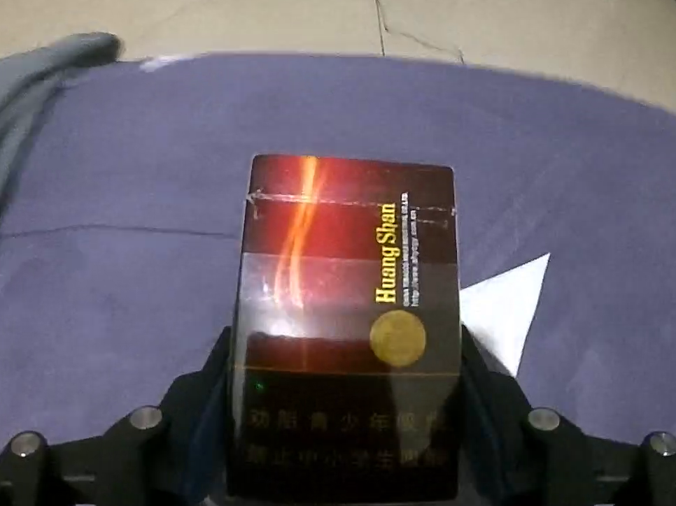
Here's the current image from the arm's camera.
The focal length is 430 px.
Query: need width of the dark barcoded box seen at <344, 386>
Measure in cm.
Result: 5.2
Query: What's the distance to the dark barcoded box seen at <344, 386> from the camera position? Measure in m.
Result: 0.089
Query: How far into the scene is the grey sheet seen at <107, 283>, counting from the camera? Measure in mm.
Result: 129
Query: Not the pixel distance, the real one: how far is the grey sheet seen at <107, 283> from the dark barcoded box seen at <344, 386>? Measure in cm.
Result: 9.0
